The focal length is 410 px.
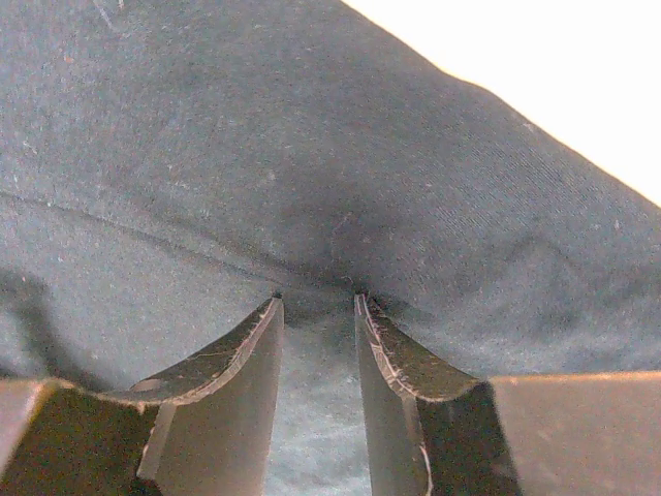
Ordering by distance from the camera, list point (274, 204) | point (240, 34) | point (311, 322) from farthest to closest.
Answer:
point (311, 322), point (274, 204), point (240, 34)

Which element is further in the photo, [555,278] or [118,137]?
[555,278]

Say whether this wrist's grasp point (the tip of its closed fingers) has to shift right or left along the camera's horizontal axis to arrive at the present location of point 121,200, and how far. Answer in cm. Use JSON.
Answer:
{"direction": "left", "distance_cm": 5.9}

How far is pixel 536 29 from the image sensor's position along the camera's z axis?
0.102 metres

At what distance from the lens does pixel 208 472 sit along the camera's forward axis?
0.216 ft

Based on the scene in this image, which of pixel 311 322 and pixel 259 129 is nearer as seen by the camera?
pixel 259 129

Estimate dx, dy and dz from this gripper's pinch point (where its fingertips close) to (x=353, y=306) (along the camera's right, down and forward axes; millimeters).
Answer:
(13, 1, 0)

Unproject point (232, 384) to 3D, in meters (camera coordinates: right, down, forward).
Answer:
(-0.019, 0.025, 0.076)

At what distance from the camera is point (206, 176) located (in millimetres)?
122

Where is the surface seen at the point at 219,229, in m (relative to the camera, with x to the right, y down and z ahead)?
(-0.036, -0.007, 0.130)

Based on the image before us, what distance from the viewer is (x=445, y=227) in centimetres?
13.1

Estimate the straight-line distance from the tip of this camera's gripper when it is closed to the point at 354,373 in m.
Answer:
0.040

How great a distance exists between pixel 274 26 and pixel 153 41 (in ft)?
0.102

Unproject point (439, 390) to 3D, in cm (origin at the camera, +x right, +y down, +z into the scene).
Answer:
(1.8, 2.3, 6.7)

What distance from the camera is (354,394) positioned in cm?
17.5

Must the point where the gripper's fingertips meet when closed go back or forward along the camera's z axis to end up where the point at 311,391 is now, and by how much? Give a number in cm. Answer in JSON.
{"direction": "forward", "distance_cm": 2.6}

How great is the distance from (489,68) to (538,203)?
0.046 meters

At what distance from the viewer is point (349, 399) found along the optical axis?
6.94 inches

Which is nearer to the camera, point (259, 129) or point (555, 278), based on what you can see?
point (259, 129)

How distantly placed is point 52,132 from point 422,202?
0.358 ft

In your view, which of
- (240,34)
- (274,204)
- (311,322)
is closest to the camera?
(240,34)

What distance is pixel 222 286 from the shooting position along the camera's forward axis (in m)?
0.145

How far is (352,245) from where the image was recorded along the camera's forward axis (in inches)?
5.32

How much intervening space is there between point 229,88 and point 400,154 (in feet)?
0.170

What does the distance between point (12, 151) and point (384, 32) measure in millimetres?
108

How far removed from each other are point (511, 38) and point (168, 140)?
9.6 cm

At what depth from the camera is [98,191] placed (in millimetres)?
122
